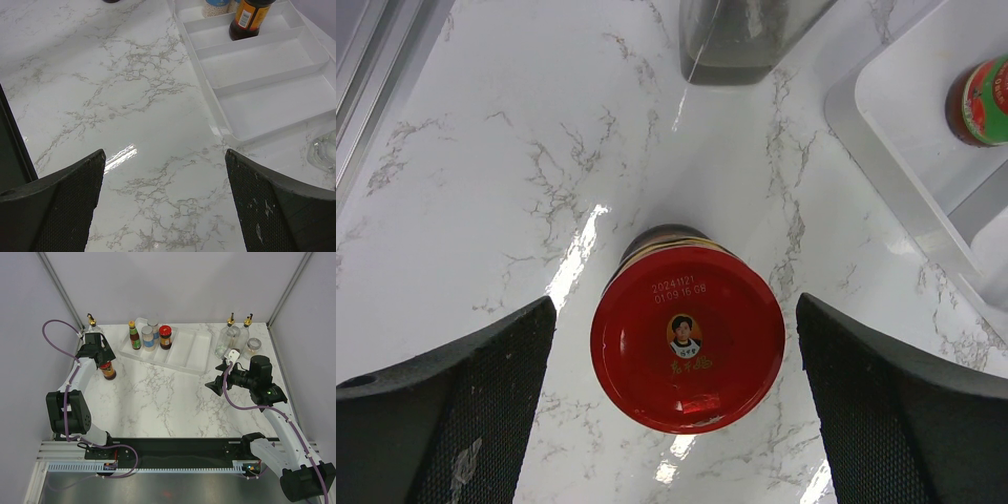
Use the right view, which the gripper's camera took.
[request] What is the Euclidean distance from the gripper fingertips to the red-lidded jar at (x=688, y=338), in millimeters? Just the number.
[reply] 17
